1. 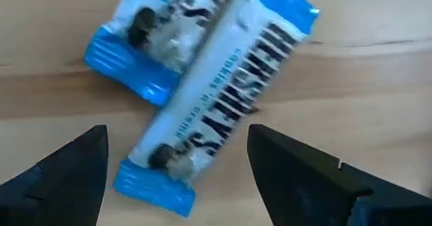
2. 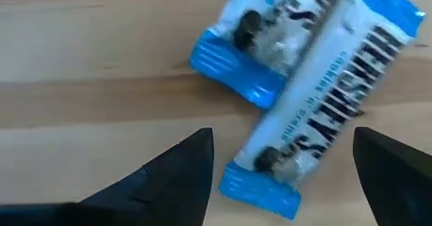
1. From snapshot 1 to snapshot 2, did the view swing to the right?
no
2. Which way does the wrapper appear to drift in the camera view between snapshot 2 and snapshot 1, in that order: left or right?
left
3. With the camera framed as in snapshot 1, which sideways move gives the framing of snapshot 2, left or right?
left
